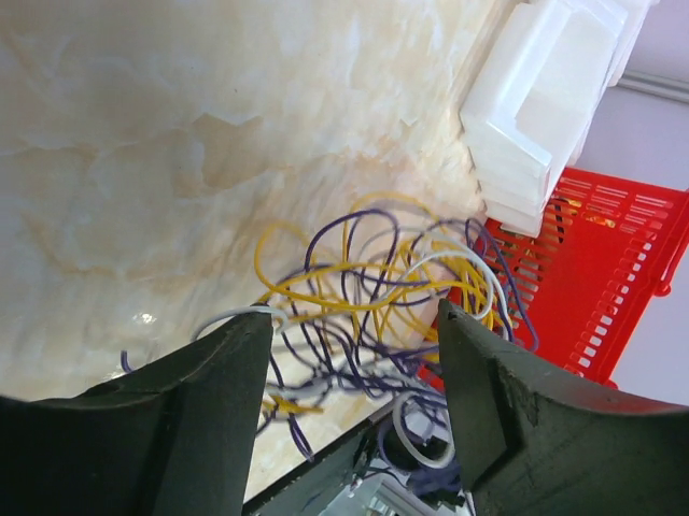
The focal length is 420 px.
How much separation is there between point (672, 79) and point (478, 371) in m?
0.98

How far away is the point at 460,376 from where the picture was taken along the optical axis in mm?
114

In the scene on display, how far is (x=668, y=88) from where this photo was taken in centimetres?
80.0

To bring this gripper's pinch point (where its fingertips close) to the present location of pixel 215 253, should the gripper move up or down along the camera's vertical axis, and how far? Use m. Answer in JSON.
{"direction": "up", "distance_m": 0.021}

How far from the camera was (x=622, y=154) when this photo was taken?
84.8cm

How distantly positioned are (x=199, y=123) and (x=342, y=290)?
0.595 ft

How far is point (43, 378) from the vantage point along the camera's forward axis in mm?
131

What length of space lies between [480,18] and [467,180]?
18.6 centimetres

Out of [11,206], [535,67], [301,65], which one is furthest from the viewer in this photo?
[535,67]

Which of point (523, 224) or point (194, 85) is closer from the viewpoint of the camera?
point (194, 85)

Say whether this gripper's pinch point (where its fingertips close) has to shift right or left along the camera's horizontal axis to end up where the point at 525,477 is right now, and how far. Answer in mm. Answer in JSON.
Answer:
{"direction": "right", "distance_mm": 29}

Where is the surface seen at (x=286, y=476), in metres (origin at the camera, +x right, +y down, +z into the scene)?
(-0.059, 0.204, 0.390)

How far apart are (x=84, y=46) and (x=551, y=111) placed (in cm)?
45.5

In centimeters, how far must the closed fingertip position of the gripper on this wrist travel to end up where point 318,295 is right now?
12.1

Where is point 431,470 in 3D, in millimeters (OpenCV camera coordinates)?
(117, 306, 603)

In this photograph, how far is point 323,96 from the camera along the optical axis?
0.18 metres

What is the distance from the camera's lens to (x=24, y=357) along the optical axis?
12.3 centimetres

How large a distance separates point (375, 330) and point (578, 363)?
320 mm

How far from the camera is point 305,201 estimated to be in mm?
210

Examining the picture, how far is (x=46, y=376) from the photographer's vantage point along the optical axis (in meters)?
0.13

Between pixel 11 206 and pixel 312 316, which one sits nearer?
pixel 11 206

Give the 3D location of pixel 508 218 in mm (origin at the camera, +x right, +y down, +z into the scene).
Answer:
(213, -54, 562)

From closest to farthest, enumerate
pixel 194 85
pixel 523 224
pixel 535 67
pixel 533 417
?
pixel 533 417 < pixel 194 85 < pixel 535 67 < pixel 523 224

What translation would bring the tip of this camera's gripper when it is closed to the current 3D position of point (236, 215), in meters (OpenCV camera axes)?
(-0.048, -0.037, 0.023)

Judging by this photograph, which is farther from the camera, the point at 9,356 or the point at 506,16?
the point at 506,16

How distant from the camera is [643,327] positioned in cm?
80.8

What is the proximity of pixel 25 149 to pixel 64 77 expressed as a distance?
0.02 meters
